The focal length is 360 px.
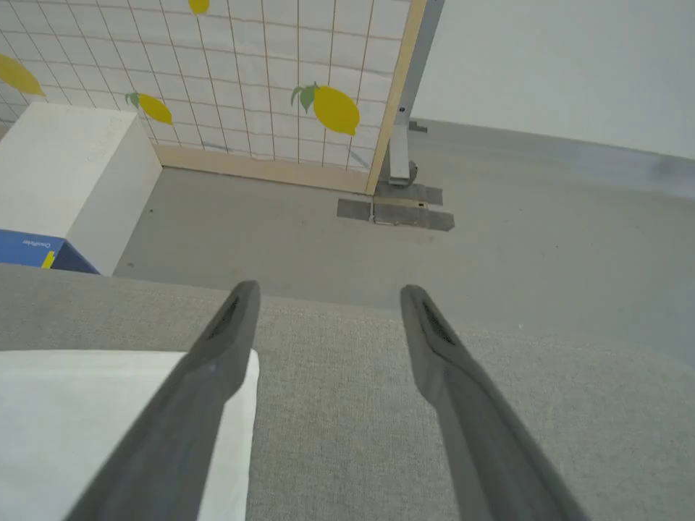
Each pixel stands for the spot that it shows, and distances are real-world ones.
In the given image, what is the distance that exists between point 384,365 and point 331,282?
424mm

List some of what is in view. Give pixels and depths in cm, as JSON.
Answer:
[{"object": "lemon-printed grid screen", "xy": [215, 71], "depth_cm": 56.3}, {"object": "floor", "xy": [286, 231], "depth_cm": 72.1}, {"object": "white box", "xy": [48, 166], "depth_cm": 55.9}]

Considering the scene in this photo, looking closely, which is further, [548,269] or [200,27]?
[548,269]

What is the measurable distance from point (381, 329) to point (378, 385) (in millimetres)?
49

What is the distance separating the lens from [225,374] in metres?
0.078

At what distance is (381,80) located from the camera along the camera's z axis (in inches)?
22.09

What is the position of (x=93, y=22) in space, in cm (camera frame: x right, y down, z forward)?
(-38.5, -36.4, 49.7)

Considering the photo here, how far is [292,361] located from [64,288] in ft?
0.627

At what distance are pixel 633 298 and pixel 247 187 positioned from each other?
81.4cm

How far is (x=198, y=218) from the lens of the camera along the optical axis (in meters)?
0.713

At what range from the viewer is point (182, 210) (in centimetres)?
72.0

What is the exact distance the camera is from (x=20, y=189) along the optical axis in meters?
0.529

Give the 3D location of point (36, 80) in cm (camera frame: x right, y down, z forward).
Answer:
(-56.9, -33.2, 58.9)

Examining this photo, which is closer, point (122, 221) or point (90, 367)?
point (90, 367)

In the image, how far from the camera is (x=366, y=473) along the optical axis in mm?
210

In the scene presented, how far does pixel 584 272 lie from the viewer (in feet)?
2.476

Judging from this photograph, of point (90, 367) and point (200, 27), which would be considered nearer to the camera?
point (90, 367)

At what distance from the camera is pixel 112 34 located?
51.3 centimetres
